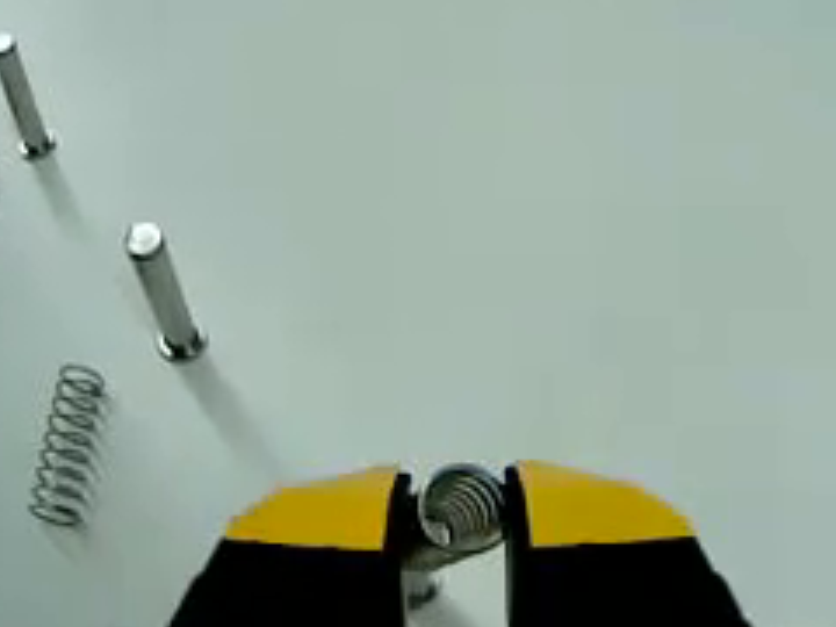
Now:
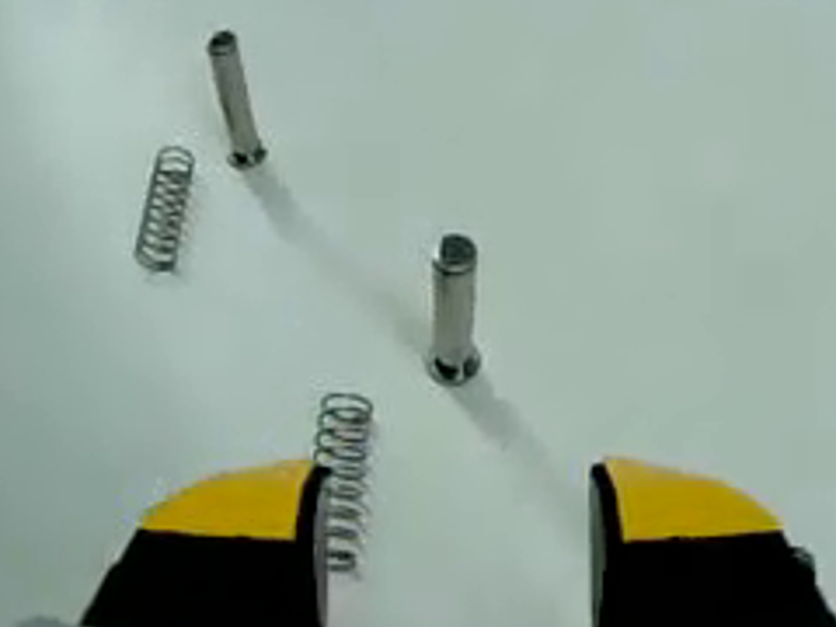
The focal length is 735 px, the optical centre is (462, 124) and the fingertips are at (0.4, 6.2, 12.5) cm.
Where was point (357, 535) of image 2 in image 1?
[83, 496]
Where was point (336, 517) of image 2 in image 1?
[65, 476]
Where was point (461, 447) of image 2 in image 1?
[189, 424]
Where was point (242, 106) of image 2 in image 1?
[27, 103]
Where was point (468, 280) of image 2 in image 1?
[165, 265]
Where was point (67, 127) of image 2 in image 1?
out of view
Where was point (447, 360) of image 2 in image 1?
[174, 340]
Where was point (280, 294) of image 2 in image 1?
[53, 276]
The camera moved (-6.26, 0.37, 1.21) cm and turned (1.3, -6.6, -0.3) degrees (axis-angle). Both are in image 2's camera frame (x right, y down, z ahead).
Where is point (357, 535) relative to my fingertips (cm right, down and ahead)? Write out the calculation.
Same point in image 1: (83, 496)
Lens distortion: too large to triangulate
Estimated depth: about 17.7 cm
Right of the camera: about -2.9 cm
Down from the camera: about 11.2 cm
Offset = (right, down, depth) - fingertips = (-2.9, 11.2, 17.7) - (0.4, 6.2, 12.5) = (-3.3, 5.0, 5.2) cm
Would closing now pinch that exact spot? no
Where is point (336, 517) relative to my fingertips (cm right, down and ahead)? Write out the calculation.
Same point in image 1: (65, 476)
Lens distortion: too large to triangulate
Estimated depth: about 18.1 cm
Right of the camera: about -3.5 cm
Down from the camera: about 10.9 cm
Offset = (right, down, depth) - fingertips = (-3.5, 10.9, 18.1) - (0.4, 6.2, 12.5) = (-3.9, 4.7, 5.6) cm
Would closing now pinch that exact spot? no
